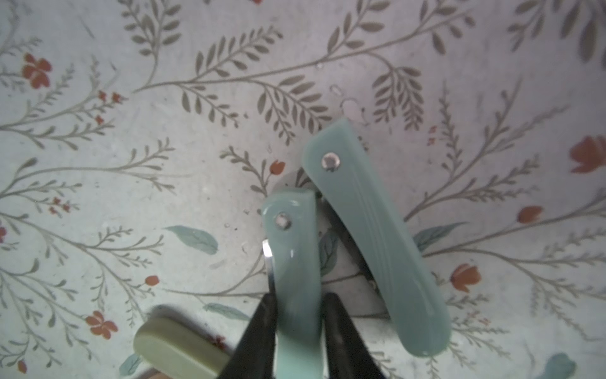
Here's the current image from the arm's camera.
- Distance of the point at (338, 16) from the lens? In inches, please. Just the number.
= 2.9
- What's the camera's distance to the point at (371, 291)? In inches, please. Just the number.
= 3.8
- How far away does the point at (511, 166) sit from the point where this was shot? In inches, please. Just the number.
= 3.1
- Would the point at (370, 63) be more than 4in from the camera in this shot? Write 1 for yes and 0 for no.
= 0
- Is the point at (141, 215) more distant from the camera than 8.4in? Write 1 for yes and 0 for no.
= 0
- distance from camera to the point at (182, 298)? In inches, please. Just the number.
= 4.3
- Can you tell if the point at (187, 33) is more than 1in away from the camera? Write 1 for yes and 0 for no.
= 1
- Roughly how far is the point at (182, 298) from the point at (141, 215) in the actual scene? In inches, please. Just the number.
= 1.8
